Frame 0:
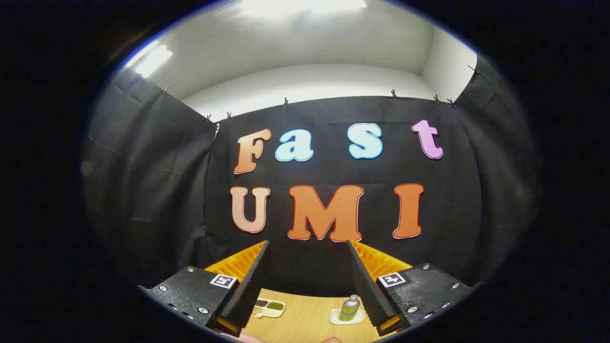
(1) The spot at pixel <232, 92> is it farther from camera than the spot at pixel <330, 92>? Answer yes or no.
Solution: yes
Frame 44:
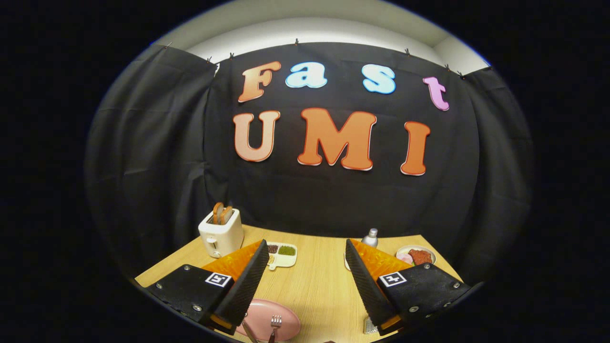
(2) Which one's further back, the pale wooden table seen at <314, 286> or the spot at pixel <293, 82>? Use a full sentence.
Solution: Comparing how far the pale wooden table seen at <314, 286> and the spot at pixel <293, 82> are from the camera, the farther is the spot at pixel <293, 82>.
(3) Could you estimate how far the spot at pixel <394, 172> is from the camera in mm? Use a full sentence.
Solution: The depth of the spot at pixel <394, 172> is 665 mm.
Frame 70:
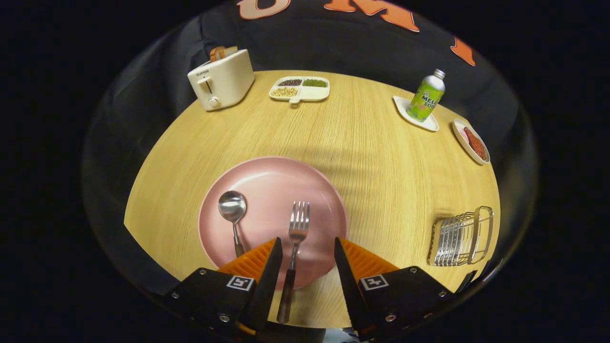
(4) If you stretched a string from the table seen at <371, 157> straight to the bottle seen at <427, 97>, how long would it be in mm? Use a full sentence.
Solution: Measured point to point, the table seen at <371, 157> and the bottle seen at <427, 97> are 254 mm apart.
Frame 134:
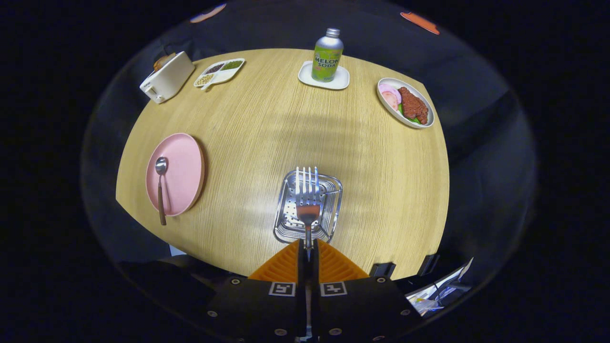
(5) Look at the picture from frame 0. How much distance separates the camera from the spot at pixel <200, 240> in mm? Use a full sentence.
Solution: The camera sees the spot at pixel <200, 240> at a depth of 821 mm.
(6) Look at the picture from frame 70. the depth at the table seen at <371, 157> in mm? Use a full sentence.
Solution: Along the camera's viewing axis, the table seen at <371, 157> is 268 mm out.
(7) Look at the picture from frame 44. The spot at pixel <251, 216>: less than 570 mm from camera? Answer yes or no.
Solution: no
